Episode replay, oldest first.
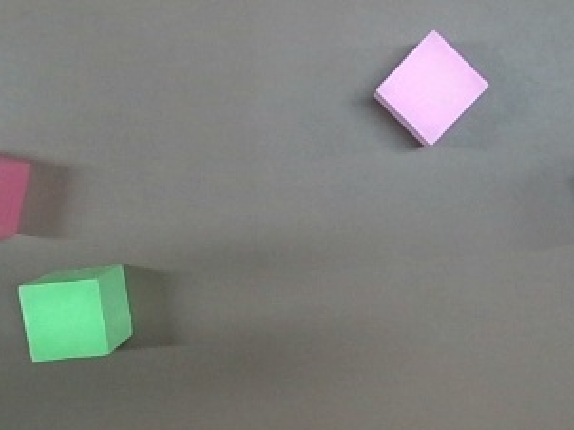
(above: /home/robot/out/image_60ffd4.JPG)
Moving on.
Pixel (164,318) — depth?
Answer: About 0.630 m from the camera.
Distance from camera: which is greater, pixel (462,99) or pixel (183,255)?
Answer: Pixel (183,255) is further.
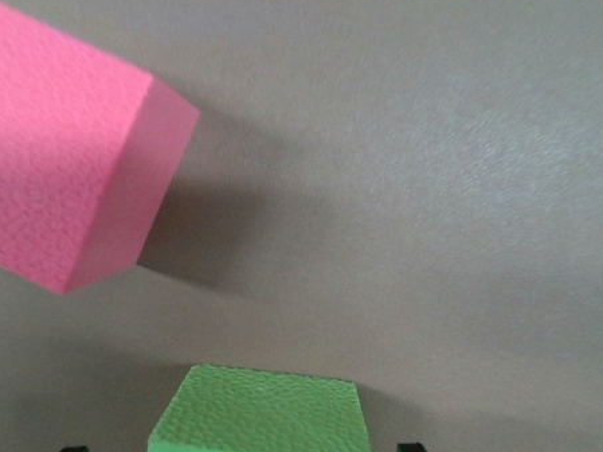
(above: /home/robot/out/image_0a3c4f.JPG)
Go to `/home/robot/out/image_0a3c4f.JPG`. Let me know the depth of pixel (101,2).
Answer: Somewhere near 0.177 m.
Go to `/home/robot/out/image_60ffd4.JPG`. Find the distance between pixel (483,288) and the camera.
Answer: Looks like 0.597 m.
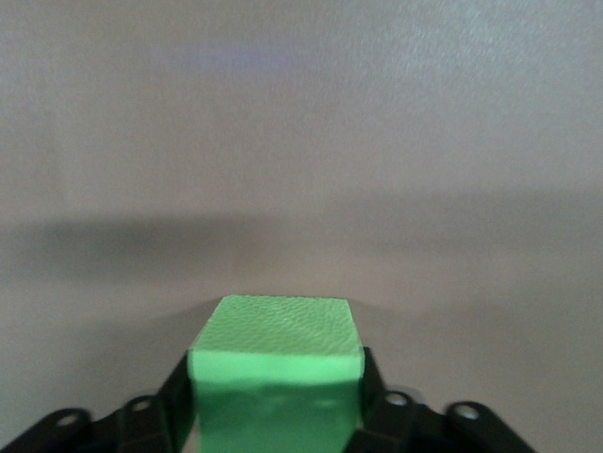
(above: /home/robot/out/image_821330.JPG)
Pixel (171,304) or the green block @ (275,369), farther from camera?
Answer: I think pixel (171,304).
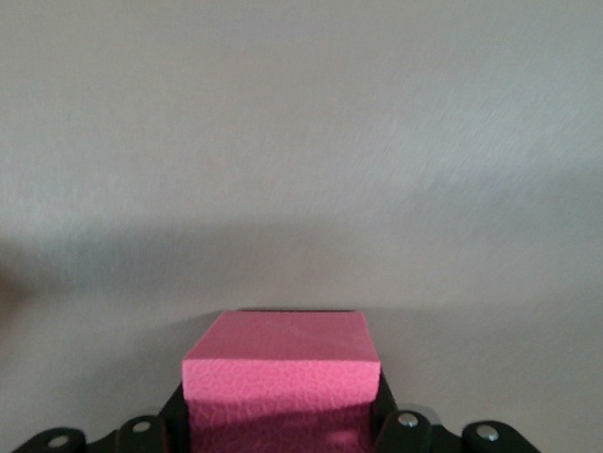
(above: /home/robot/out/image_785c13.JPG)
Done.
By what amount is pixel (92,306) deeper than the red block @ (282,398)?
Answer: 0.061 m more distance.
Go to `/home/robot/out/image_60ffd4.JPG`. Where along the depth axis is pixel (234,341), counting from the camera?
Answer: Depth: 0.625 m.
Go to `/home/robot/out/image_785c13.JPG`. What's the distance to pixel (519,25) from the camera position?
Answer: Looks like 0.179 m.
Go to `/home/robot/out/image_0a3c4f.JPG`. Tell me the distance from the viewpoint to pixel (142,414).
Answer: 0.188 m or so.
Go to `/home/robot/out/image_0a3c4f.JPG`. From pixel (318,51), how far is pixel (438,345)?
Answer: Best guess: 0.111 m.
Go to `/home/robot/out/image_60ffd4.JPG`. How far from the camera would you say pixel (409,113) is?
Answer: Somewhere near 0.537 m.
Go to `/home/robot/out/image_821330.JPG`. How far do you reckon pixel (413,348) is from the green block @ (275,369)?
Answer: Roughly 0.091 m in a straight line.
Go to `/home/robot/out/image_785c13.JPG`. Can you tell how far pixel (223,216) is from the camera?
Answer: 0.186 m or so.
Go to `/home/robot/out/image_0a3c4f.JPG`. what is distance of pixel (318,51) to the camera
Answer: About 0.179 m from the camera.
